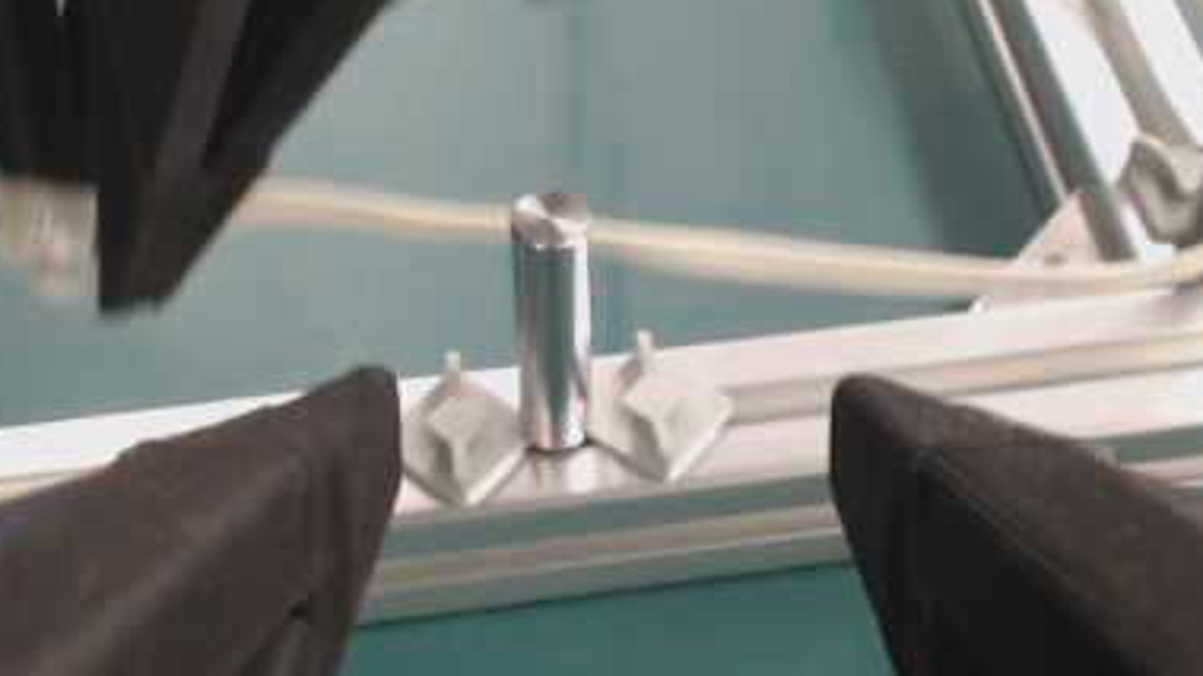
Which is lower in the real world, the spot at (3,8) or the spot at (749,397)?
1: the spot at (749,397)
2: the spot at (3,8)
1
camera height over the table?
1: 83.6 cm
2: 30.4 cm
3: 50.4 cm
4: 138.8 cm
2
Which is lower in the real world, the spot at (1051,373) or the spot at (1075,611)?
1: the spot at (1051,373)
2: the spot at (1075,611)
1
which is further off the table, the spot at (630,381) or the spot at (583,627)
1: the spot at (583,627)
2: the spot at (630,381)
2
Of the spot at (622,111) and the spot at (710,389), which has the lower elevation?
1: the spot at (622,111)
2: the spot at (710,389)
1
